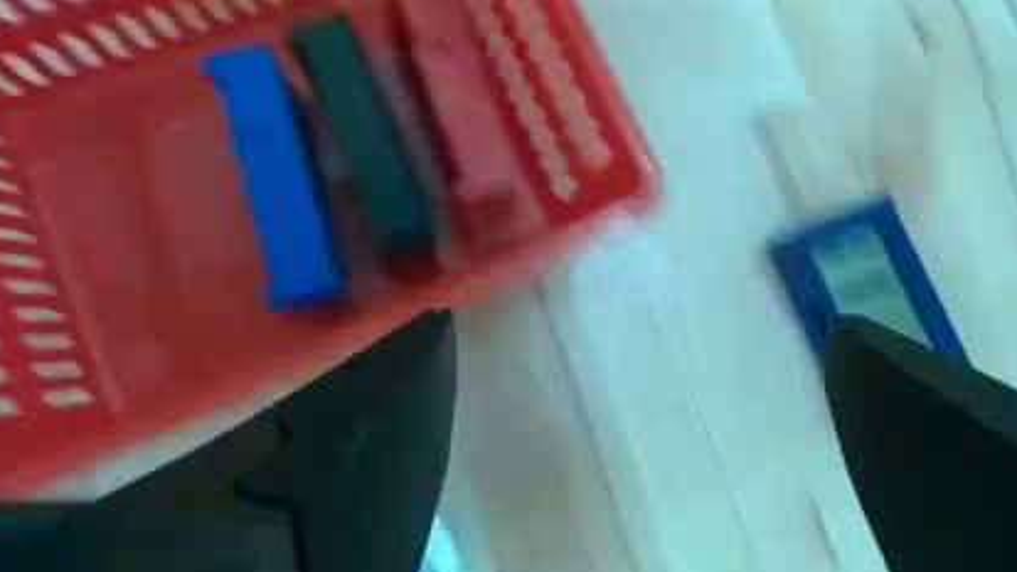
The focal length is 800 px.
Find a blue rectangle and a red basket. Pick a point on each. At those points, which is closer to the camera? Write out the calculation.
Blue rectangle: pixel (269, 131), depth: about 18.2 cm
Red basket: pixel (8, 109), depth: about 20.8 cm
Depths: 18.2 < 20.8
Closer: blue rectangle
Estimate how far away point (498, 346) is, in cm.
21.7
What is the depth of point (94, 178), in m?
0.211
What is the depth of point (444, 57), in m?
0.197
